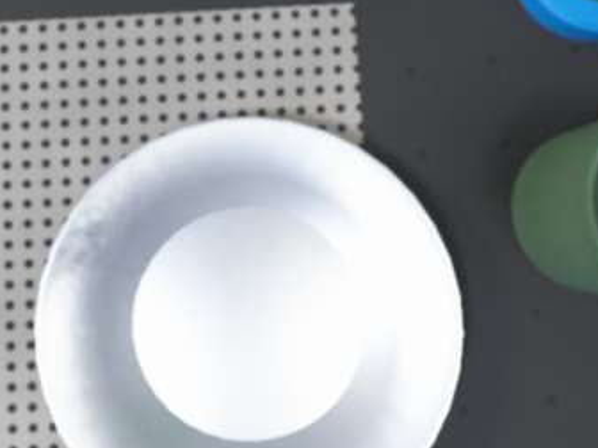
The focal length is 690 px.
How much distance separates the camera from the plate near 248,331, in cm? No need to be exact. The estimated depth of the plate near 248,331 from the camera is 38 cm.
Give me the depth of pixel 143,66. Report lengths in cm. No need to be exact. Relative to the camera, pixel 143,66 sits at a depth of 39 cm.
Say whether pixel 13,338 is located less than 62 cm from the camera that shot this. yep
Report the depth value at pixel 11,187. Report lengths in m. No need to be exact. Pixel 11,187 lies at roughly 0.38 m from the camera.
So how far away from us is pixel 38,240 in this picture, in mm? The camera sees pixel 38,240 at a depth of 380 mm.
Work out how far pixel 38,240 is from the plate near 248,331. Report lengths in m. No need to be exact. The Euclidean distance from pixel 38,240 to the plate near 248,331 measures 0.13 m.
